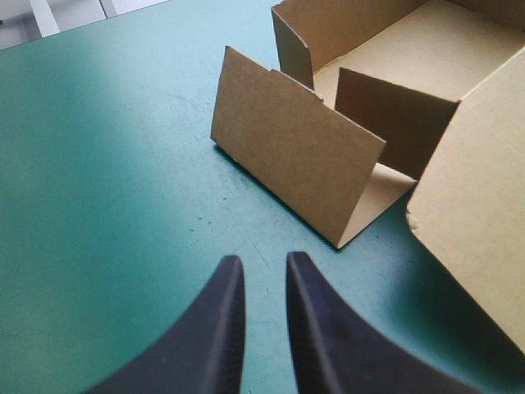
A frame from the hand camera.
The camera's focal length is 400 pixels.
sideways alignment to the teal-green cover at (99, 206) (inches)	6 to the left
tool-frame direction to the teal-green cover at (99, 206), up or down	down
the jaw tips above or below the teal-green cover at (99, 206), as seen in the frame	below
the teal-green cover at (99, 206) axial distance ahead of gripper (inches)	10
